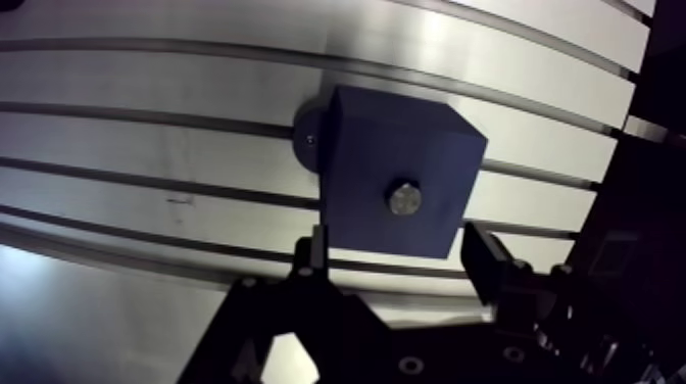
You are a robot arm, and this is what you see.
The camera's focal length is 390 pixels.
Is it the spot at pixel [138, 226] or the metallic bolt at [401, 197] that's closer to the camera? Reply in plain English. Of the spot at pixel [138, 226] and the metallic bolt at [401, 197], the camera is closer to the metallic bolt at [401, 197].
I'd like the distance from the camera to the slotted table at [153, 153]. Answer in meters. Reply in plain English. The slotted table at [153, 153] appears at a camera distance of 0.257 meters.
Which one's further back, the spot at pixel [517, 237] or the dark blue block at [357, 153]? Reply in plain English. Of the pair the spot at pixel [517, 237] and the dark blue block at [357, 153], the one farther out is the spot at pixel [517, 237].
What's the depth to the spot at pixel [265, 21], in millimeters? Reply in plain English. In this image, the depth of the spot at pixel [265, 21] is roughly 220 millimeters.
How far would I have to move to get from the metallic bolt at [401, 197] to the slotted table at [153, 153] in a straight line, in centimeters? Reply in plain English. Measured point to point, the metallic bolt at [401, 197] and the slotted table at [153, 153] are 17.5 centimeters apart.
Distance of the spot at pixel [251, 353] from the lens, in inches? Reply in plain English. Relative to the camera, the spot at pixel [251, 353] sits at a depth of 4.1 inches.
